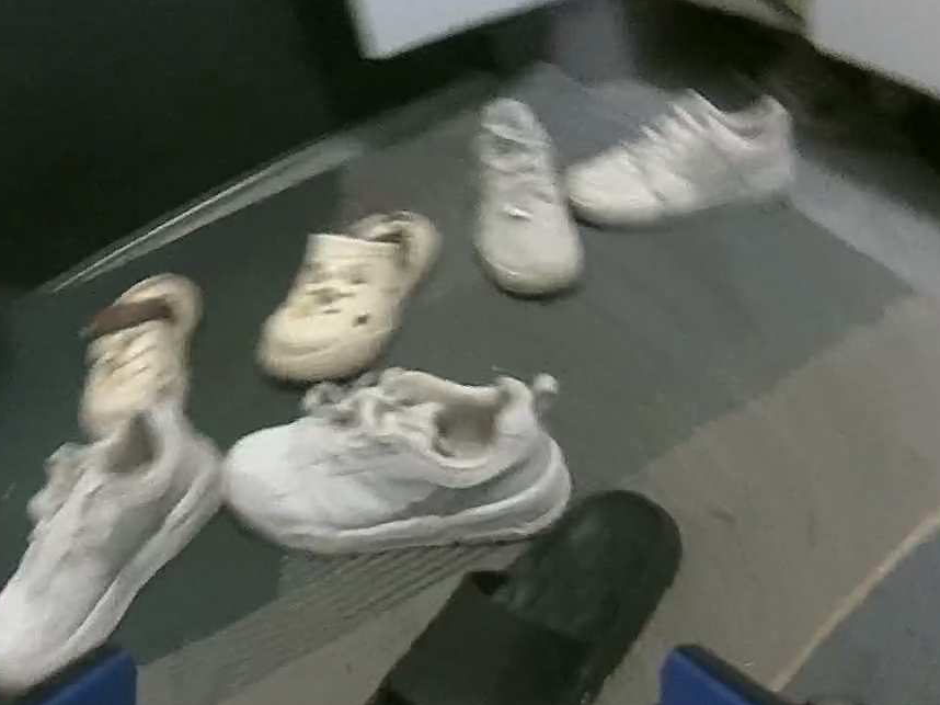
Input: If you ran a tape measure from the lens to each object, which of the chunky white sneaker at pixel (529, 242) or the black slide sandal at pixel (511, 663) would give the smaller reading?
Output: the black slide sandal
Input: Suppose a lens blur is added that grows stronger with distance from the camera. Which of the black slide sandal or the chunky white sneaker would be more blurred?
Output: the chunky white sneaker
